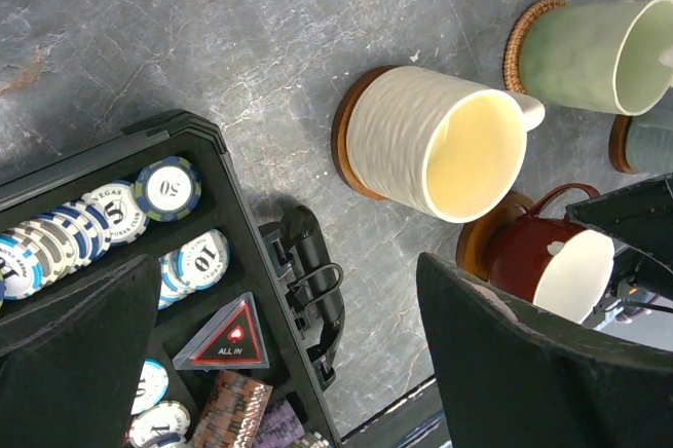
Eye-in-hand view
[request] how much do we shift the wrist sideways to center the fingers on the red handle
A rough figure will do. Tell me briefly.
[reply] Probably 255 millimeters to the right.
[request] How far in front of the tool tip does the coaster located at <549, 3> sit along the gripper's pointing direction, ignoring sideways offset? A rough figure will do. Tell me briefly.
[reply] 311 millimeters forward.
[request] If I wanted my jaws lined up with the coaster located at <549, 3>, how far would I slide sideways? A rough figure will do. Tell me briefly.
[reply] Probably 237 millimeters to the right.
